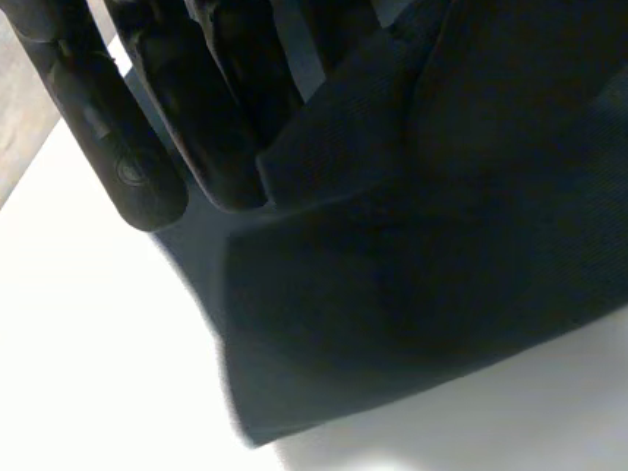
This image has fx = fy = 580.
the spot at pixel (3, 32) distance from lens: 18.5 inches
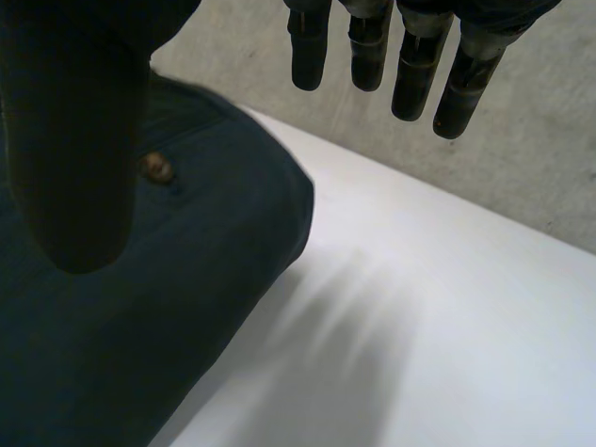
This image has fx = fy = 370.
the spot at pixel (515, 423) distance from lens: 11.6 inches
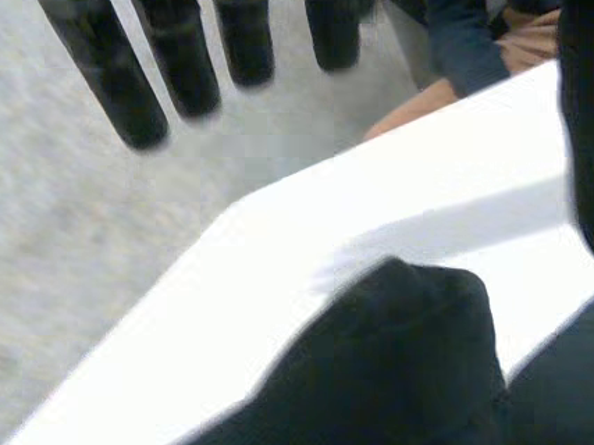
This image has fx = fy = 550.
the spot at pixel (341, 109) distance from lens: 51.8 inches
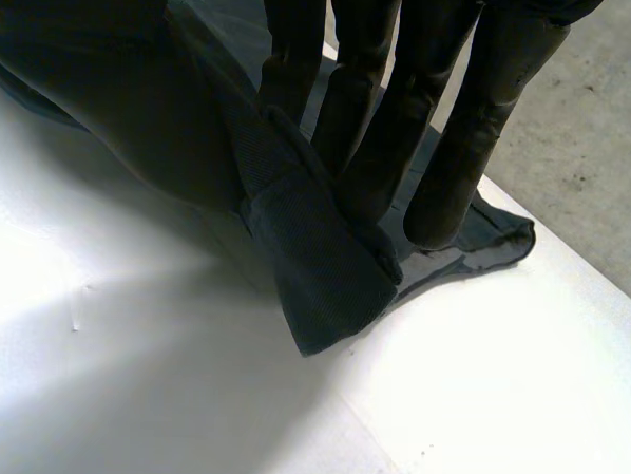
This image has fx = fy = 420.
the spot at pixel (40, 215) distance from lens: 6.5 inches
